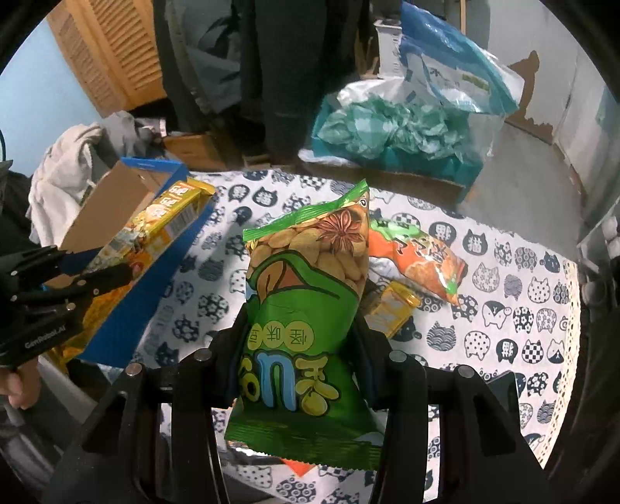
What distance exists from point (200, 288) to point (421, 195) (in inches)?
17.50

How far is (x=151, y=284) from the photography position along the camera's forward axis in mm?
295

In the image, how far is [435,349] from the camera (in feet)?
0.762

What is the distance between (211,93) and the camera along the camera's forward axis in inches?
19.61

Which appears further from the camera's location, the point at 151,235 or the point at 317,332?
the point at 151,235

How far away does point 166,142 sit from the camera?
880mm

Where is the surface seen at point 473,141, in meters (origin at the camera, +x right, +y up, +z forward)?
(0.296, 0.187, 0.298)

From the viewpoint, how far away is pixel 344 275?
95 mm

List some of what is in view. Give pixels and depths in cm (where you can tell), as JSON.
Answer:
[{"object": "green peanut bag", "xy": [306, 279], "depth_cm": 9.0}, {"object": "orange-green pack", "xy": [419, 252], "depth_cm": 22.8}, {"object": "small gold pack", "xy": [391, 310], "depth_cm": 23.8}, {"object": "cat-print tablecloth", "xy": [504, 310]}]

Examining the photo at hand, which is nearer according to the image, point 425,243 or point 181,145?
point 425,243

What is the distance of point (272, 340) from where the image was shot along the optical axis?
8.0 cm

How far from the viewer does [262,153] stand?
79.9cm

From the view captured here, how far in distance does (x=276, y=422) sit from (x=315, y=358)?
2.7 centimetres

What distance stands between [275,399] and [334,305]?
41 millimetres

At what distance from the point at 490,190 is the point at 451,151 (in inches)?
26.75

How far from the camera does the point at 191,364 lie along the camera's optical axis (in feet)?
0.224

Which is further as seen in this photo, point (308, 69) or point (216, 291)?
point (308, 69)

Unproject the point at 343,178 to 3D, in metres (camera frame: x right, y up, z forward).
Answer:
(0.088, 0.149, 0.468)
